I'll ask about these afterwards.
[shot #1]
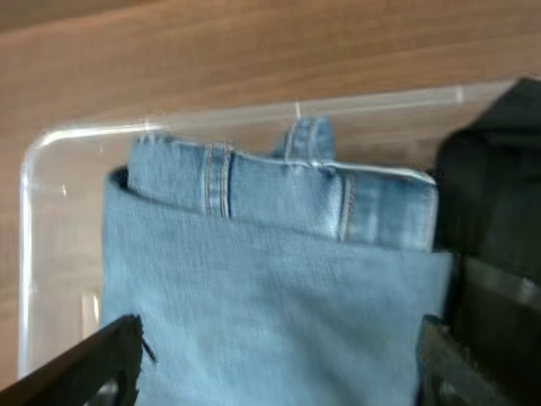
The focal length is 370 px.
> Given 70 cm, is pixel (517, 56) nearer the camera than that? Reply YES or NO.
YES
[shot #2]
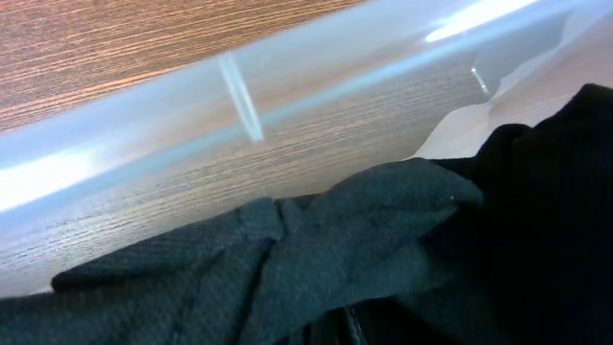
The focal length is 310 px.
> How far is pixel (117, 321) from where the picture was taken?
Around 6.2 cm.
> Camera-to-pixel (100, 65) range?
The camera is 17.2 cm from pixel (100, 65).
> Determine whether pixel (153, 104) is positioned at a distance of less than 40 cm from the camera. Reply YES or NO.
YES
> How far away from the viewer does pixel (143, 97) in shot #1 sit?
Looks like 35.2 cm.
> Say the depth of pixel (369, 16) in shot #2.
About 18.2 cm from the camera.
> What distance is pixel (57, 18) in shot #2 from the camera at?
Roughly 17.6 cm from the viewpoint.
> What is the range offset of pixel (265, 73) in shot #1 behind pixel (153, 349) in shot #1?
13.5 cm.
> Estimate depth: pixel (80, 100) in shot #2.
About 16.8 cm.
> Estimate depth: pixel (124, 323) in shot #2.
6.2 cm, roughly.
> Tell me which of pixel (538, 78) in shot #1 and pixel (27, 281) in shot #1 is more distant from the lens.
Pixel (27, 281) in shot #1, by depth.
